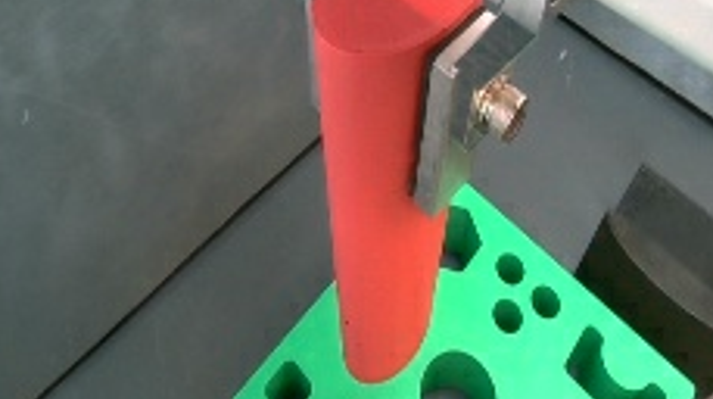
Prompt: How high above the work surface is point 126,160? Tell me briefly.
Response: It's 7.5 cm up.

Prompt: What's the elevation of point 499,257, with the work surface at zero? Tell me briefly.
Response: Its height is 5.0 cm.

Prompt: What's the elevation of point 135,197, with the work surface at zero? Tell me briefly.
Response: Its height is 5.6 cm.

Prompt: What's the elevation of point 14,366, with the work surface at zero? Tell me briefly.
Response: Its height is 2.9 cm.

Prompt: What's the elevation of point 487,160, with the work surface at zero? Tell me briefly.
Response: It's 0.0 cm up.

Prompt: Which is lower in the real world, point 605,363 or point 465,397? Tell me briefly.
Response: Point 465,397 is lower.

